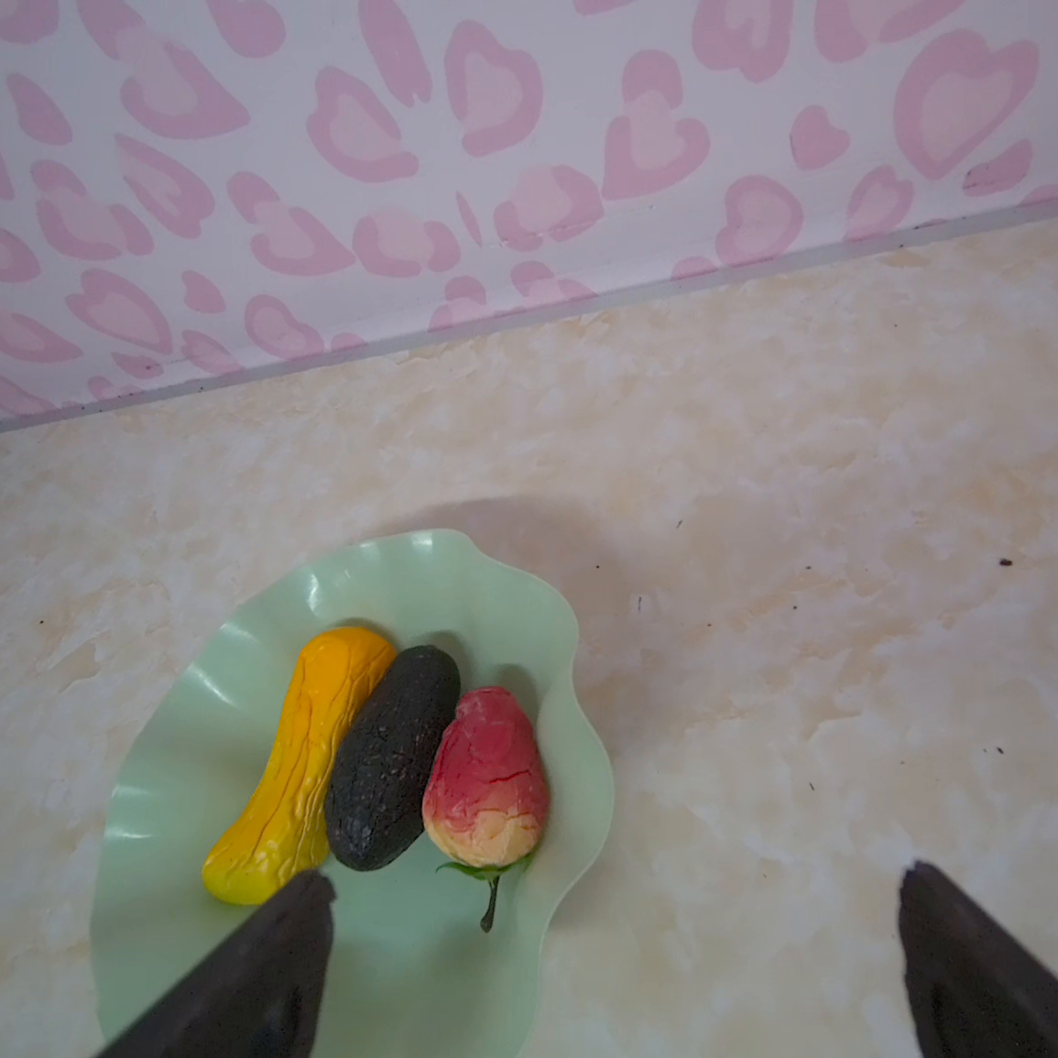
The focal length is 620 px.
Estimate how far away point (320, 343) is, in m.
0.52
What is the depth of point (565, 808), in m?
0.25
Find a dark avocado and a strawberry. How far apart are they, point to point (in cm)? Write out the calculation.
Dark avocado: pixel (391, 761), depth ≈ 26.3 cm
Strawberry: pixel (487, 775), depth ≈ 24.6 cm
Difference in the image plane ≈ 4.4 cm
Depth difference = 26.3 − 24.6 = 1.7 cm
Total distance = √(difference in the image plane² + depth difference²) = √(4.4² + 1.7²) = 4.7 cm
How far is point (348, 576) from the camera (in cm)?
31.1
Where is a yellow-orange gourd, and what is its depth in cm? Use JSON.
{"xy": [297, 770], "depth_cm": 27.5}
